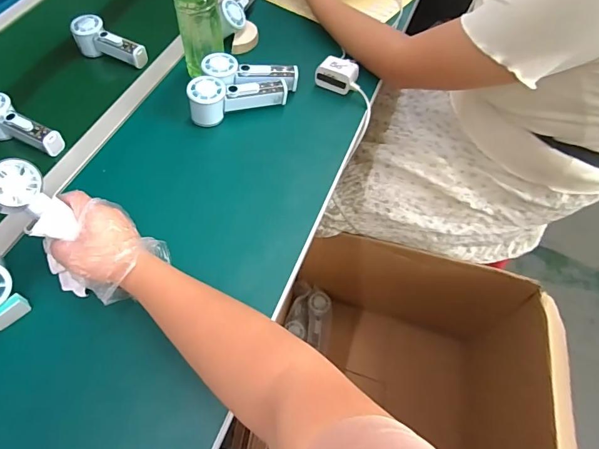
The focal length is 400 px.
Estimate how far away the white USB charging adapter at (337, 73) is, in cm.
66.6
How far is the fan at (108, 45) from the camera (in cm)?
76.8
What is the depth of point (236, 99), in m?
0.611
